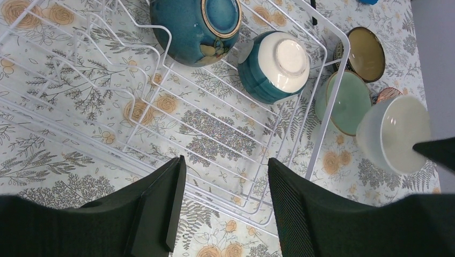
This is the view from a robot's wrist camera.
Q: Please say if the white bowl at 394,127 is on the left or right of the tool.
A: right
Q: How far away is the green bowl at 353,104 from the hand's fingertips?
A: 38.8 cm
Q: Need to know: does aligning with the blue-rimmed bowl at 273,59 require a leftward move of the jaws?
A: nope
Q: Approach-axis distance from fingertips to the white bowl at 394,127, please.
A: 15.7 cm
